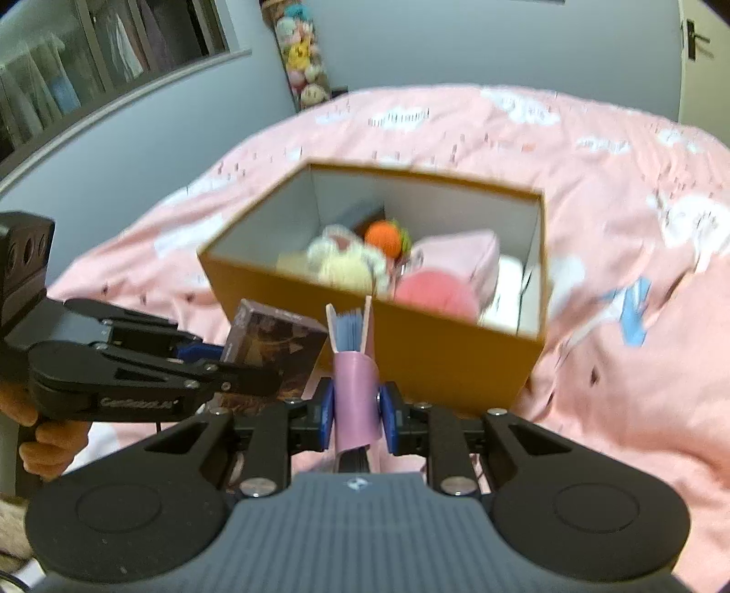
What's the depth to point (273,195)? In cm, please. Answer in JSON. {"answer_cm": 37.2}
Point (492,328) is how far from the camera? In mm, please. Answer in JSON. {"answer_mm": 200}
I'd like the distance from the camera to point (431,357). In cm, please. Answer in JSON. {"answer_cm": 24.3}
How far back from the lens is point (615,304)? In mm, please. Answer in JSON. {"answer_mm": 251}
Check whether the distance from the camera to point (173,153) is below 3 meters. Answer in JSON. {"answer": true}
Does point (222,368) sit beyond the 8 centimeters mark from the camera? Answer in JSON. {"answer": true}
